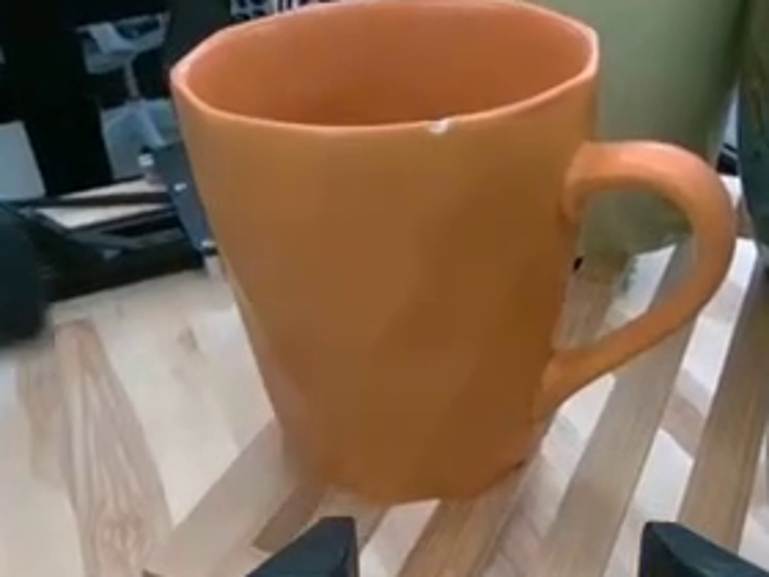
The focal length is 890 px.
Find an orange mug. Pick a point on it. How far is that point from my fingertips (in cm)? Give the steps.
Where the fingertips would meet: at (509, 557), depth ≈ 10.9 cm
Orange mug: at (402, 166), depth ≈ 16.0 cm
Forward = object depth - fingertip depth = 16.0 - 10.9 = 5.1 cm
Right of the fingertips ≈ -1.4 cm
Down from the fingertips ≈ -6.2 cm
Distance = √(forward² + right² + down²) = √(5.1² + (-1.4)² + (-6.2)²) = 8.1 cm
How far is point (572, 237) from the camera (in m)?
0.19
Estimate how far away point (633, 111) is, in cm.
27.4
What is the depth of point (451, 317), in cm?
18.6
